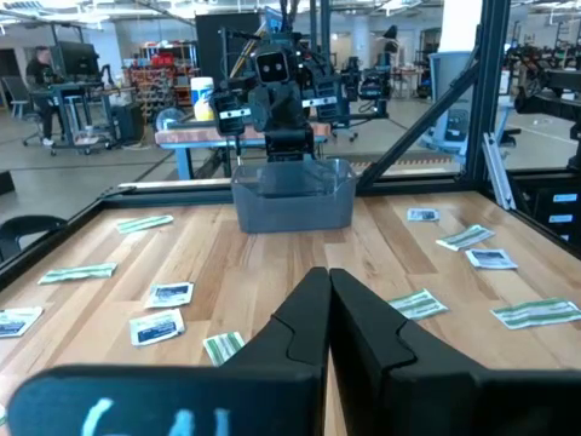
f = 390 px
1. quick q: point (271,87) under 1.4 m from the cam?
yes
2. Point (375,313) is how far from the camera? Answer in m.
0.077
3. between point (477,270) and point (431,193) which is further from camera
point (431,193)
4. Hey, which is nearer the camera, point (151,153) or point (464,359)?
point (464,359)
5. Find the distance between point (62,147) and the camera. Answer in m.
4.572
